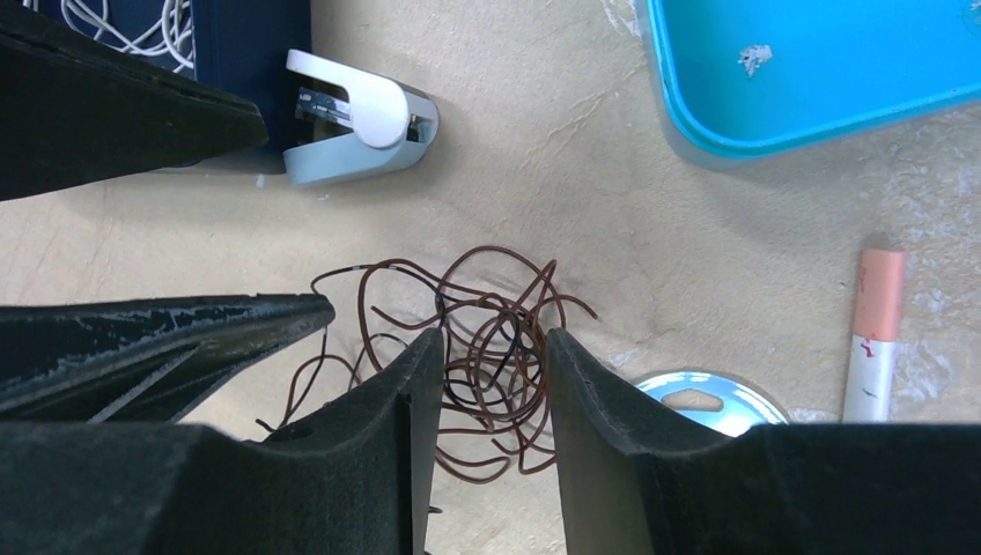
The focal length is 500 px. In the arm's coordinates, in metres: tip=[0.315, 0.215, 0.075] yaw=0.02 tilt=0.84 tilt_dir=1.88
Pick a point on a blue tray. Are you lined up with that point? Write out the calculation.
Blue tray: pixel (873, 63)
Spot straight below the gripper: (540, 308)
Error right in the picture ≈ 0.112 m
Error up in the picture ≈ 0.086 m
Picture right, in the arm's axes = (cos(yaw), sin(yaw)) = (cos(0.02), sin(0.02)) = (1.000, 0.020)
Picture up, in the arm's axes = (-sin(yaw), cos(yaw)) = (-0.020, 1.000)
Move = error right × picture right + error up × picture up = 0.112 × (1.000, 0.020) + 0.086 × (-0.020, 1.000) = (0.110, 0.088) m
New position = tip + move = (0.315, 0.215) + (0.110, 0.088) = (0.425, 0.303) m
Length of the move = √(0.110² + 0.088²) = 0.141 m
Lined up (within 0.02 m)? 0.141 ≥ 0.02, so no
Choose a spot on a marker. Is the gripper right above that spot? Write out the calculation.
Marker: pixel (884, 263)
Spot straight below the gripper: (540, 308)
Error right in the picture ≈ 0.117 m
Error up in the picture ≈ 0.021 m
Picture right, in the arm's axes = (cos(yaw), sin(yaw)) = (cos(0.02), sin(0.02)) = (1.000, 0.020)
Picture up, in the arm's axes = (-sin(yaw), cos(yaw)) = (-0.020, 1.000)
Move = error right × picture right + error up × picture up = 0.117 × (1.000, 0.020) + 0.021 × (-0.020, 1.000) = (0.117, 0.023) m
New position = tip + move = (0.315, 0.215) + (0.117, 0.023) = (0.432, 0.238) m
Length of the move = √(0.117² + 0.023²) = 0.119 m
Lined up (within 0.02 m)? 0.119 ≥ 0.02, so no
